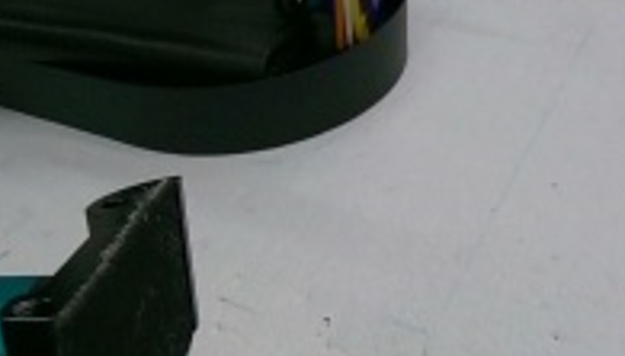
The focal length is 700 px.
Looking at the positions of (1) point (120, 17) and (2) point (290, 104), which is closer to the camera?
(2) point (290, 104)

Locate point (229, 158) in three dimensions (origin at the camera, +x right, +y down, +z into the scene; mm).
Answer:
(-31, -7, 276)

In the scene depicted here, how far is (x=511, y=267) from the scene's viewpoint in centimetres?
21.2

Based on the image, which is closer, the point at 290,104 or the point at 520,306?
the point at 520,306

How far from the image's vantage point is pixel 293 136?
27.7 cm

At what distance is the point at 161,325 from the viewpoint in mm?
98

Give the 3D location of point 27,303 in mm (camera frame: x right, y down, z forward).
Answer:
(-31, 14, 79)

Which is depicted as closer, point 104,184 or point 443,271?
point 443,271

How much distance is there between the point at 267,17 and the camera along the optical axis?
1.210ft

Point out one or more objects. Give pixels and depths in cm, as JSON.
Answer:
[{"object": "black oval tray", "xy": [181, 101], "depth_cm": 26.5}, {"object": "folded black cloth", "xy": [30, 27], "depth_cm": 28.5}]

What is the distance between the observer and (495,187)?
0.802ft

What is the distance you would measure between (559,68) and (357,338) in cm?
17.1

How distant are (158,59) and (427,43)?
12.9 cm

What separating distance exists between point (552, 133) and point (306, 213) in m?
0.102

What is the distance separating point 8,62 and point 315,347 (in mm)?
187

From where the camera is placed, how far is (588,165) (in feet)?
0.815

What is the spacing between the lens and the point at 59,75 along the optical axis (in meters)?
0.287

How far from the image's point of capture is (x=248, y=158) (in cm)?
27.4
